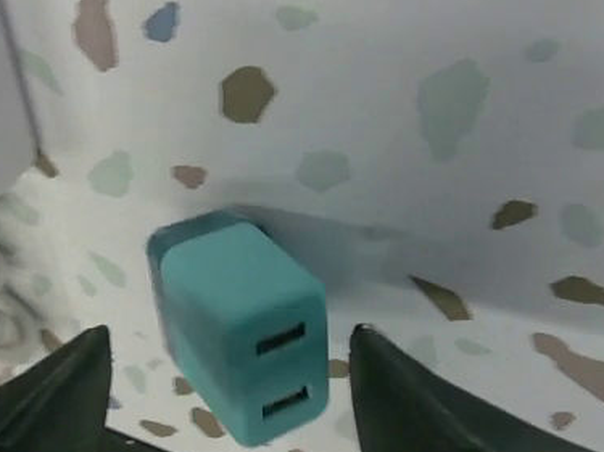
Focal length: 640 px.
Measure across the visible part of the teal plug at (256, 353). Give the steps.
Real span ≈ 5.9 cm
Edge pixels: (213, 213), (281, 433)
Span in the image = √((281 - 213)² + (433 - 213)²) = 230 px
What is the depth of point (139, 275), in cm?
20.5
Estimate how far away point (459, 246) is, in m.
0.147
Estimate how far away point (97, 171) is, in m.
0.181
